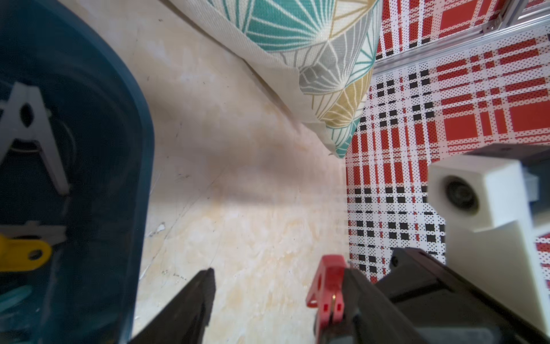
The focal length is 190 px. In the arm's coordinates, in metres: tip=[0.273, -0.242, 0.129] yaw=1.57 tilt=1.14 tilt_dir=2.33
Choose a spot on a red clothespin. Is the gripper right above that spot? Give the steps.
Red clothespin: at (325, 297)
Where the gripper would land: (154, 253)
Error right in the picture ≈ 0.020 m
Error up in the picture ≈ -0.010 m
Picture right, in the arm's axes = (cos(yaw), sin(yaw)) = (cos(1.57), sin(1.57)) = (0.001, 1.000)
Picture up, in the arm's axes = (-sin(yaw), cos(yaw)) = (-1.000, 0.001)
Move = error right × picture right + error up × picture up = 0.020 × (0.001, 1.000) + (-0.010) × (-1.000, 0.001) = (0.010, 0.020) m
New position = tip + move = (0.273, -0.242) + (0.010, 0.020) = (0.283, -0.222) m
Length of the move = √(0.010² + 0.020²) = 0.022 m
Lined up (within 0.02 m)? 0.022 ≥ 0.02, so no
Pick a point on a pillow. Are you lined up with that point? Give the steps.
Pillow: at (308, 43)
Where the gripper would land: (154, 253)
Error right in the picture ≈ 0.045 m
Error up in the picture ≈ 0.163 m
Picture right, in the arm's axes = (cos(yaw), sin(yaw)) = (cos(1.57), sin(1.57)) = (0.001, 1.000)
Picture up, in the arm's axes = (-sin(yaw), cos(yaw)) = (-1.000, 0.001)
Move = error right × picture right + error up × picture up = 0.045 × (0.001, 1.000) + 0.163 × (-1.000, 0.001) = (-0.163, 0.045) m
New position = tip + move = (0.273, -0.242) + (-0.163, 0.045) = (0.110, -0.197) m
Length of the move = √((-0.163)² + 0.045²) = 0.169 m
Lined up (within 0.02 m)? 0.169 ≥ 0.02, so no
